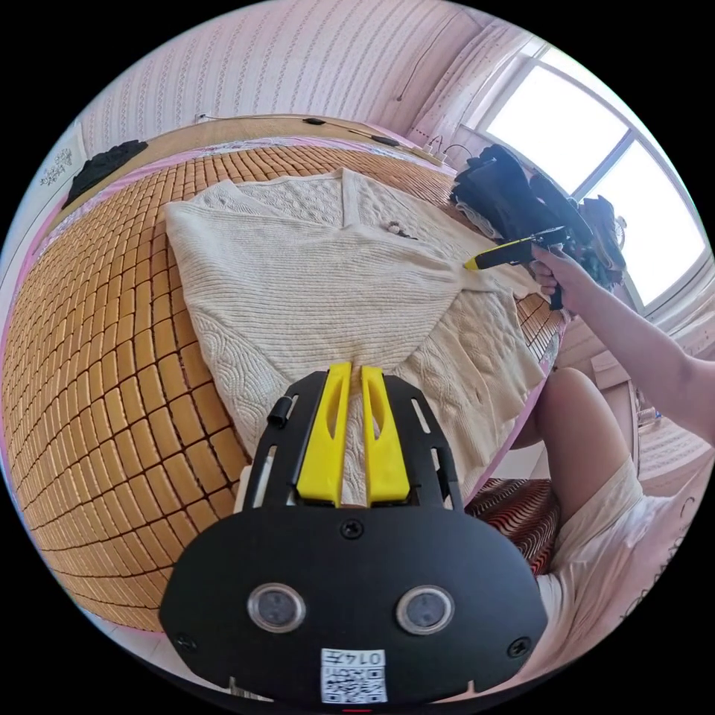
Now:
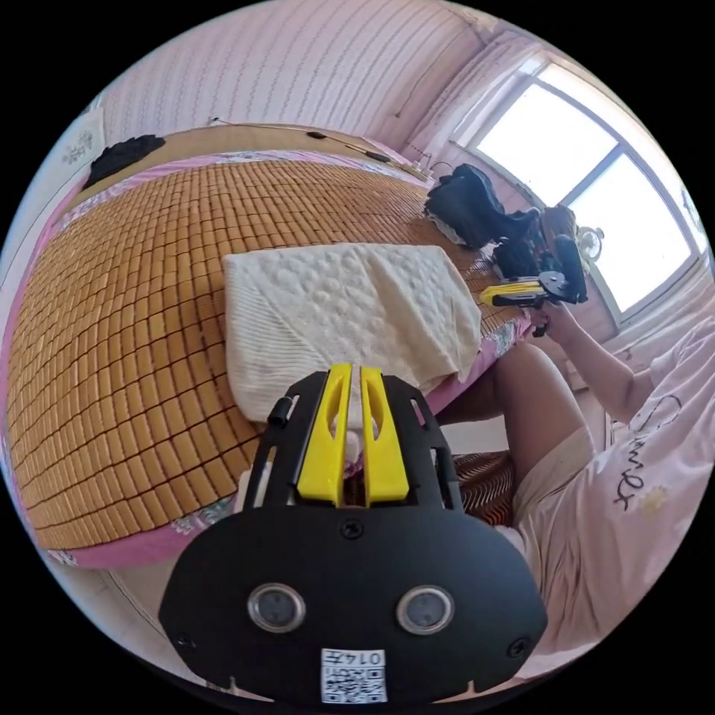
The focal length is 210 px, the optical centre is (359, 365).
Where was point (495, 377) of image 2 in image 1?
[542, 401]
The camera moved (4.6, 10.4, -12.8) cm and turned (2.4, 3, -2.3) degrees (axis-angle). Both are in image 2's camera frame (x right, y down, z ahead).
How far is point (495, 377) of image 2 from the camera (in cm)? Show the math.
Same point in image 1: (542, 401)
Lens distortion: too large to triangulate
Depth by eye: about 61.8 cm
